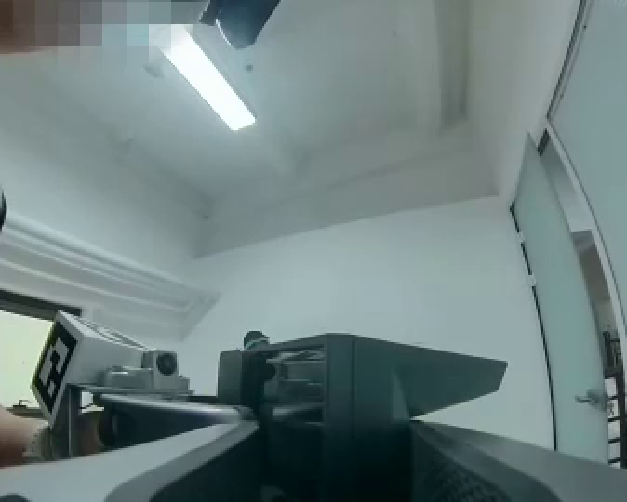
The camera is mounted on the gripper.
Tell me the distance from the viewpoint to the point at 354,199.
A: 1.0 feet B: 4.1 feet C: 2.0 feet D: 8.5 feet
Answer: D: 8.5 feet
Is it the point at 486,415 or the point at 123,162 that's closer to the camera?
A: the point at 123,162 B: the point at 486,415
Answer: B: the point at 486,415
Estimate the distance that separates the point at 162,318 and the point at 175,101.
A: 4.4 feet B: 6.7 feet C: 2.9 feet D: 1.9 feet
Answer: B: 6.7 feet
